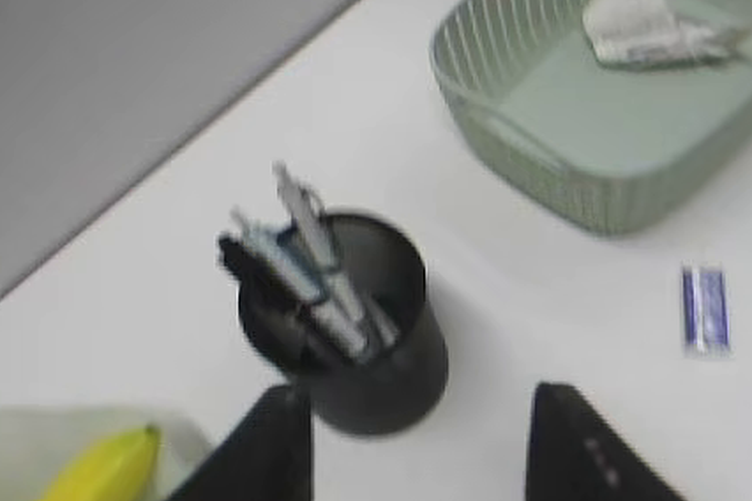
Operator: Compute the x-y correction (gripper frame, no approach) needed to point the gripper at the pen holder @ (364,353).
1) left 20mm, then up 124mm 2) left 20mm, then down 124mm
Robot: 2
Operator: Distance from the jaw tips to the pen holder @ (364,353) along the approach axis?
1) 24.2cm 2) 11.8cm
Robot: 1
